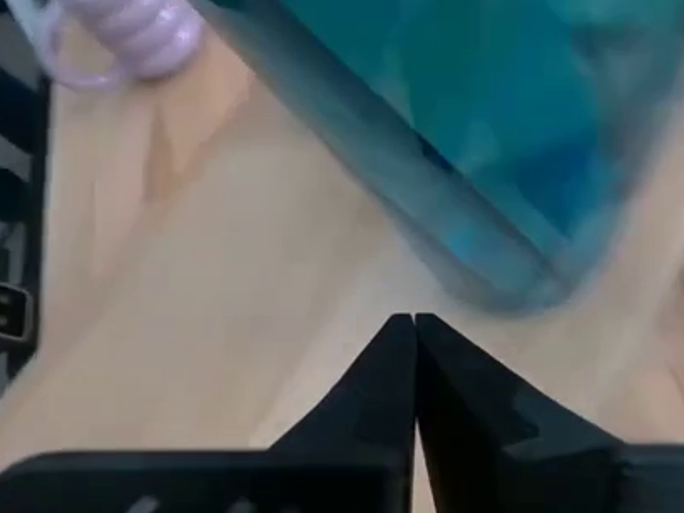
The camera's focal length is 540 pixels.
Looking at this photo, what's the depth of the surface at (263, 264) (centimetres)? around 22.3 cm
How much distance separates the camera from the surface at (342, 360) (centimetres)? around 19.7 cm
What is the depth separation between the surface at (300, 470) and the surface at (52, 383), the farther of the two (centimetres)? around 20.1 cm
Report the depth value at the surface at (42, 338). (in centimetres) around 44.2 cm
